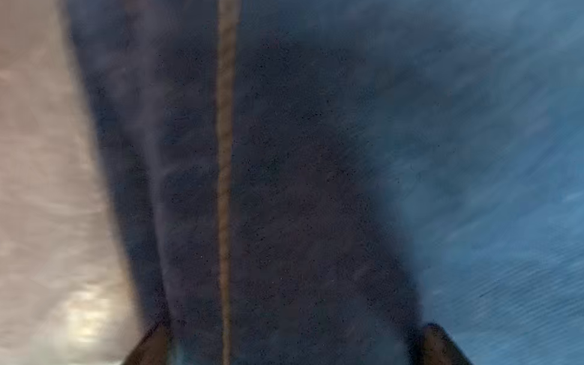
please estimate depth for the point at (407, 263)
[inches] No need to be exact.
4 inches
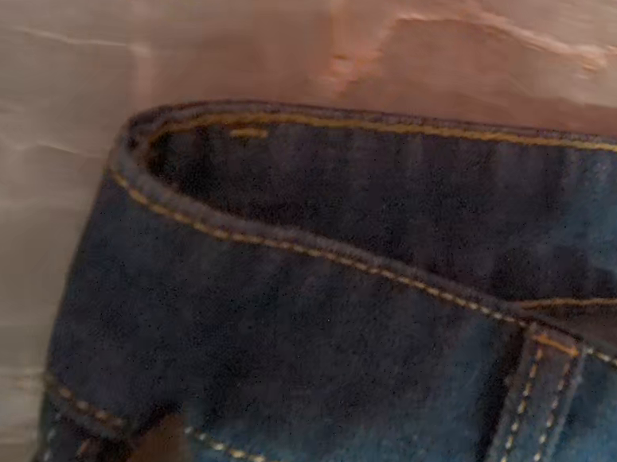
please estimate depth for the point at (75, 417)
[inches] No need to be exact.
4 inches
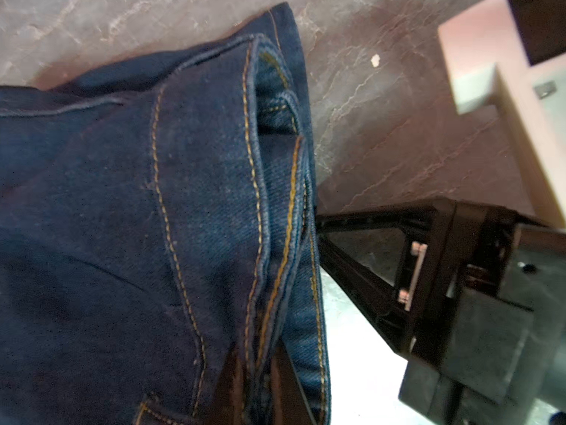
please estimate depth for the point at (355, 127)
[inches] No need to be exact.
7 inches
